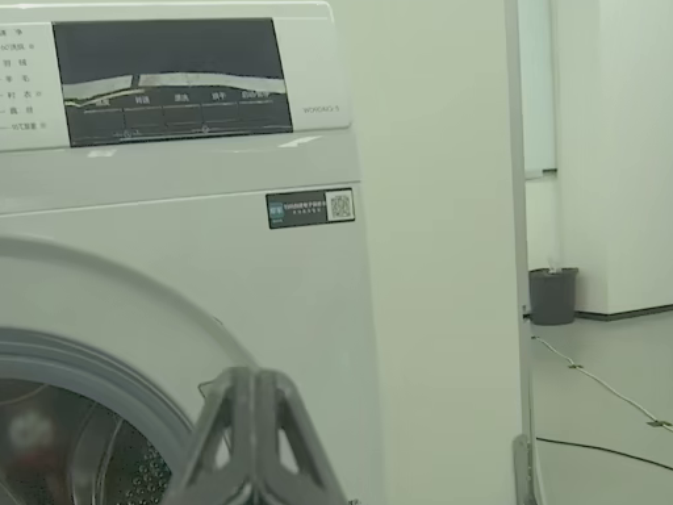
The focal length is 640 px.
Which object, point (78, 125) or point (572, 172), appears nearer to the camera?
point (78, 125)

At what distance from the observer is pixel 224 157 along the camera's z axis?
407 mm

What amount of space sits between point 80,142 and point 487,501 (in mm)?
1027

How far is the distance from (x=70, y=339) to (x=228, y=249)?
0.368 ft

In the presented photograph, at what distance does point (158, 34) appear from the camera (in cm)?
39.8

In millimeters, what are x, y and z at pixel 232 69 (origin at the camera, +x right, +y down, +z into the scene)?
(-66, -115, 413)

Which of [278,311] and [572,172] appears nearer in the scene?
[278,311]

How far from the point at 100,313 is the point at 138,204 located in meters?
0.070

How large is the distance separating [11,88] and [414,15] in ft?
2.707

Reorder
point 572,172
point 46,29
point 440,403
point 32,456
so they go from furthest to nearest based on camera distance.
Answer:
point 572,172
point 440,403
point 32,456
point 46,29

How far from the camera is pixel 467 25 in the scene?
3.650 ft

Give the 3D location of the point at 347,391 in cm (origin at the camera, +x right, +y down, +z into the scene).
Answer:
(0.8, 9.6, 43.8)

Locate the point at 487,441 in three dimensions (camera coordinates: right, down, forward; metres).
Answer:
(0.268, 0.338, 1.149)

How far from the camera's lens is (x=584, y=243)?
2955 mm

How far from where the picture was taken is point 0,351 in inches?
14.19

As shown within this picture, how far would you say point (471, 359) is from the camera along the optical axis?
44.58 inches

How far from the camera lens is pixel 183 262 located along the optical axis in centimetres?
39.2

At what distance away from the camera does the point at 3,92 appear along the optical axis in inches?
14.10

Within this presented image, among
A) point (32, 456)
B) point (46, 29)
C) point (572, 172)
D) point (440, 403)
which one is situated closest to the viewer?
point (46, 29)

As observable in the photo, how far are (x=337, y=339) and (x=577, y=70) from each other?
2.797 meters

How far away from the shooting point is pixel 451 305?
1114mm

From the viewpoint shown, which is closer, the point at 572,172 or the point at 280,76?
the point at 280,76

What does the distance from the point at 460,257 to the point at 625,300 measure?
2.050 m
